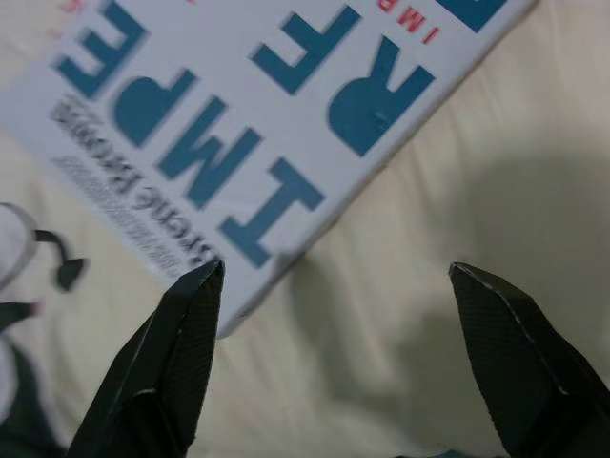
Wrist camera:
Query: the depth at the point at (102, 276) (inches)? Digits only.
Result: 7.3
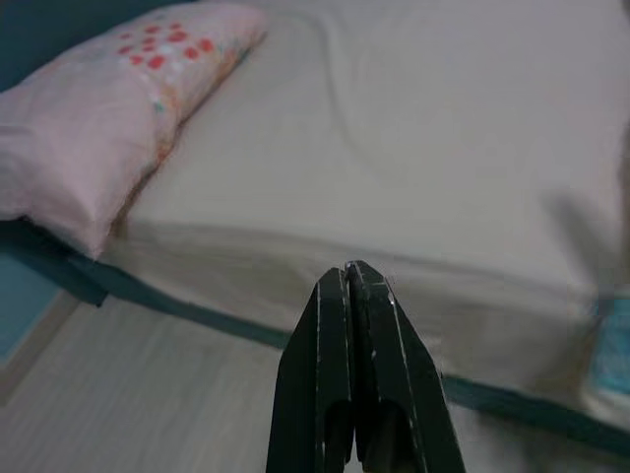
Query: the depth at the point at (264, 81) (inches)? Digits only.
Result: 29.1
